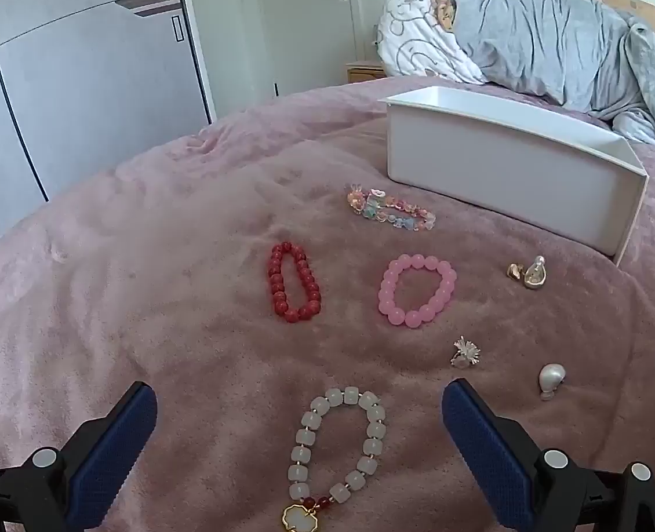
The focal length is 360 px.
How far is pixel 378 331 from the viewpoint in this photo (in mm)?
238

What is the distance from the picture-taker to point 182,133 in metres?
1.593

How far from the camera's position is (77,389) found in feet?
0.598

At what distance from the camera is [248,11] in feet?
6.845

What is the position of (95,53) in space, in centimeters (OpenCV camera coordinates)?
(-95.4, -93.0, 107.5)

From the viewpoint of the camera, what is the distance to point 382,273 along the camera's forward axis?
0.931 ft

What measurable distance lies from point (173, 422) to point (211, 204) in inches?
10.12

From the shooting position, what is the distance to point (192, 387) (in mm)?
198

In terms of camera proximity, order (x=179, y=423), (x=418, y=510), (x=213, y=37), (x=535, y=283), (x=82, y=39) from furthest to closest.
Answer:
(x=213, y=37), (x=82, y=39), (x=535, y=283), (x=179, y=423), (x=418, y=510)

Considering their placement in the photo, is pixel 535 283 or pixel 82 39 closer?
pixel 535 283

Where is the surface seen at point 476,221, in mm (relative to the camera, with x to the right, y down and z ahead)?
(147, -44, 327)

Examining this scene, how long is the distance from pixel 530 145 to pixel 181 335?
13.32 inches

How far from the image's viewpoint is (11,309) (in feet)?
0.816

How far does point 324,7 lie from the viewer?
1822mm

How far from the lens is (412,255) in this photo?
300mm

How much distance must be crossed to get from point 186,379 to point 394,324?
0.142 meters

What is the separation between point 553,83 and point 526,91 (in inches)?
4.26

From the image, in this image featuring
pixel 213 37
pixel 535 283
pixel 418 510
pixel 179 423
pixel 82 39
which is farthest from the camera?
pixel 213 37

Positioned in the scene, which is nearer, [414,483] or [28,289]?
[414,483]

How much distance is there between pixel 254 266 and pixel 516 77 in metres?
1.048

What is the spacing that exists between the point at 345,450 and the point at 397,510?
0.045 meters

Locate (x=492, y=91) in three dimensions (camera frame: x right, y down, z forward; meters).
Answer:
(0.494, -0.511, 0.876)
